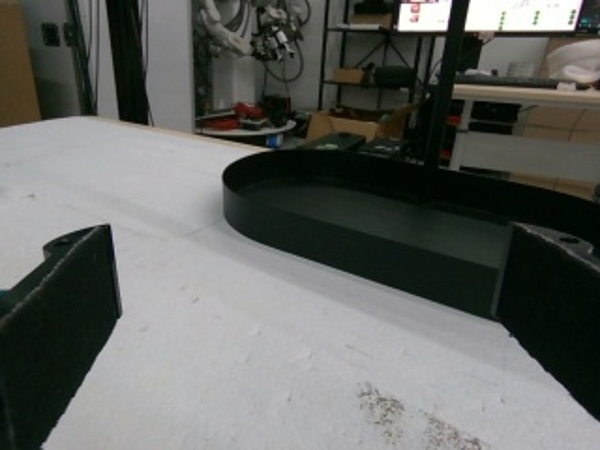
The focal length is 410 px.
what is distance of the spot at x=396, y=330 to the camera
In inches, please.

8.3 inches

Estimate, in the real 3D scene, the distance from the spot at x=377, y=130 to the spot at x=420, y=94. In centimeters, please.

70.3 centimeters

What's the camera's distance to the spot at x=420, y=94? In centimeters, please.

296.1 centimeters

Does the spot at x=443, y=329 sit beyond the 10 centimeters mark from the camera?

yep

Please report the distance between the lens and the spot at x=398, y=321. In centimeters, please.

21.6 centimeters

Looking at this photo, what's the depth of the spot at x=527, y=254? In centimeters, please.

9.2 centimeters

